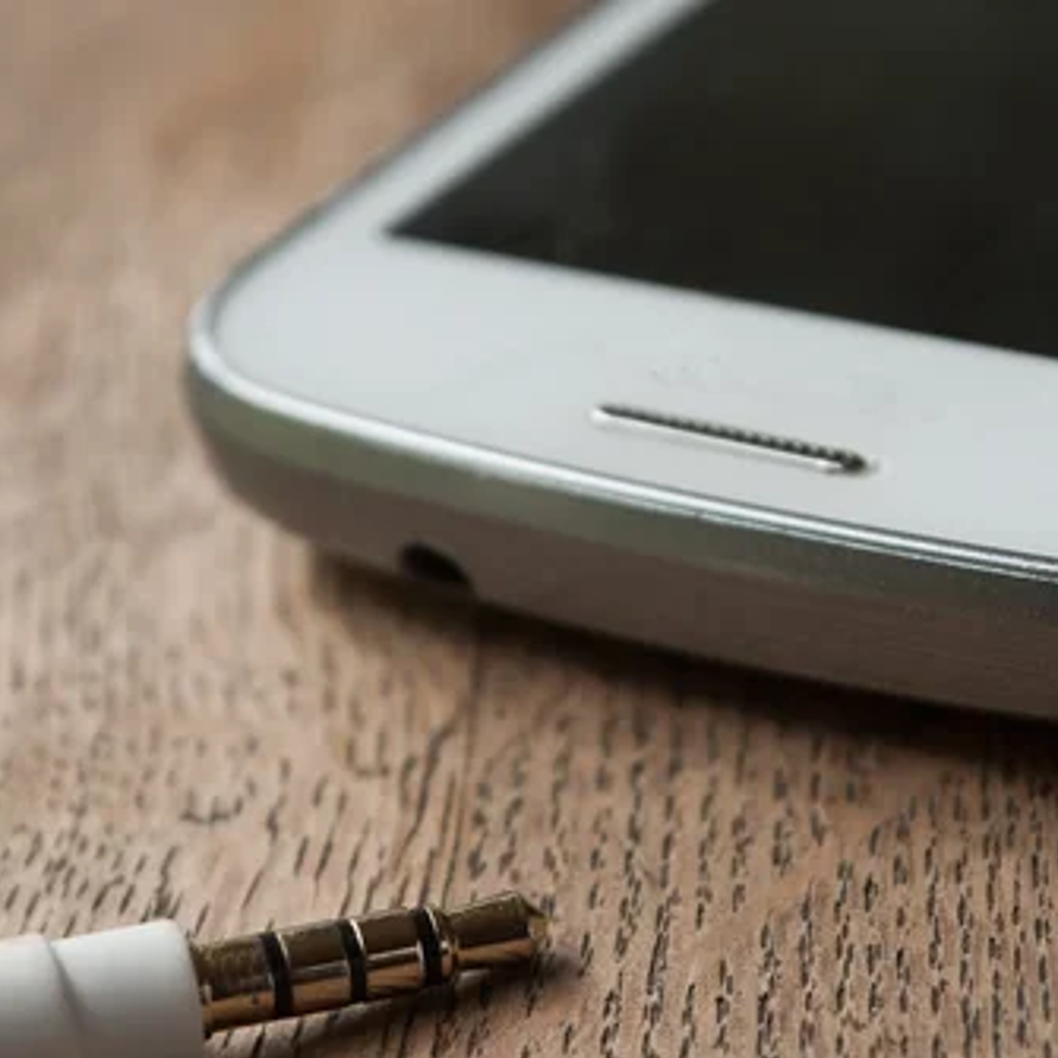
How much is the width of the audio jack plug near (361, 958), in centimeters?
Best guess: 0.3 cm.
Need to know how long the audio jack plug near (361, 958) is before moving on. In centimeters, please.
1.4 cm.
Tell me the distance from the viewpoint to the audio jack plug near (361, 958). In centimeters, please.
Looks like 14.9 cm.
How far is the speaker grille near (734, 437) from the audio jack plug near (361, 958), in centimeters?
My estimate is 3.1 cm.
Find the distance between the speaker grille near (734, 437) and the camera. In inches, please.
6.5 in from the camera.
